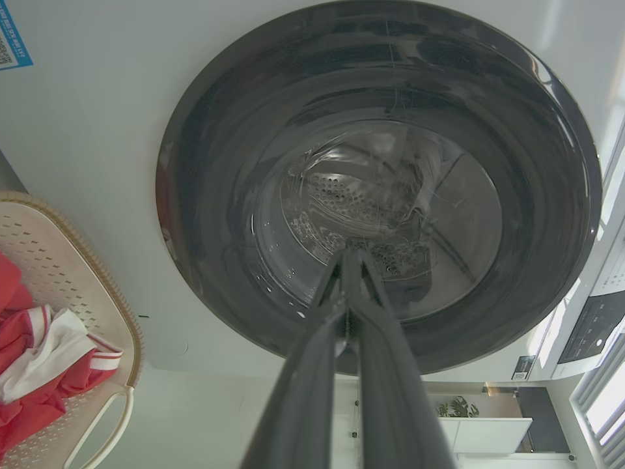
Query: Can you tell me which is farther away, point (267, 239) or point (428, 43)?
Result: point (267, 239)
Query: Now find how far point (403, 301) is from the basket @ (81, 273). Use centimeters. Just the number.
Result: 42.8
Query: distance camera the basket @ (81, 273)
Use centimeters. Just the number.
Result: 41.0
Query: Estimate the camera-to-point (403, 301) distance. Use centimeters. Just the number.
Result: 45.8
